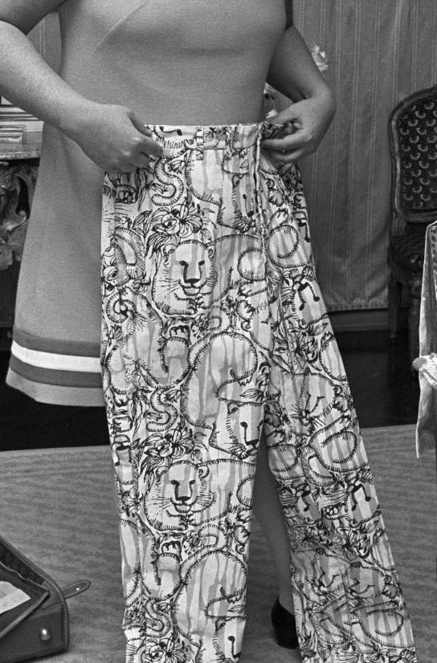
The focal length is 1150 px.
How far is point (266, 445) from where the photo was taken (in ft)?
8.40

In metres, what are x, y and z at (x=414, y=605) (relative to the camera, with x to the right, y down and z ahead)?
(0.50, 0.70, 3.02)

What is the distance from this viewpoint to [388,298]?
5507 mm

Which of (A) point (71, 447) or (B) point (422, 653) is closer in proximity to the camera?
(B) point (422, 653)

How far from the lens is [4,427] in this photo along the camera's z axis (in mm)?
4299

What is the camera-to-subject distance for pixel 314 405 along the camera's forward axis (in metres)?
2.50

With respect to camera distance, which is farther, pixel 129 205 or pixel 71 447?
pixel 71 447

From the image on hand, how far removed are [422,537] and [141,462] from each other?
1.30 m

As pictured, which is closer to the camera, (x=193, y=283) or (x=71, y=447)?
(x=193, y=283)

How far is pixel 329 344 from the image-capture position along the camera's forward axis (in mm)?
2532

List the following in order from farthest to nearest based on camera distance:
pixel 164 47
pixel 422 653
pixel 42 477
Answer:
pixel 42 477 → pixel 422 653 → pixel 164 47

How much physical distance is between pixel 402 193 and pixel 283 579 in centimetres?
272

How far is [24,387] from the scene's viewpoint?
8.26 feet

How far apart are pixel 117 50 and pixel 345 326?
348 centimetres

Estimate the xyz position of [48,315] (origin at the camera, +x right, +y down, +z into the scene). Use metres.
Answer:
(-0.36, -0.03, 2.46)

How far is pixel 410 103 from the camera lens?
17.0ft

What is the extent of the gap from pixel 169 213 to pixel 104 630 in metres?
1.16

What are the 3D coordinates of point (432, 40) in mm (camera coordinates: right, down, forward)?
(1013, -1374, 5342)

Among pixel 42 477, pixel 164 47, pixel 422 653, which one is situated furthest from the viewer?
pixel 42 477

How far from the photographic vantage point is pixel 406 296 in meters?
5.48

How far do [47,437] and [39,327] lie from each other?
178 centimetres

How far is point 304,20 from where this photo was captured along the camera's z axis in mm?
5193

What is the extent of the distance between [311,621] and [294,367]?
1.96 feet
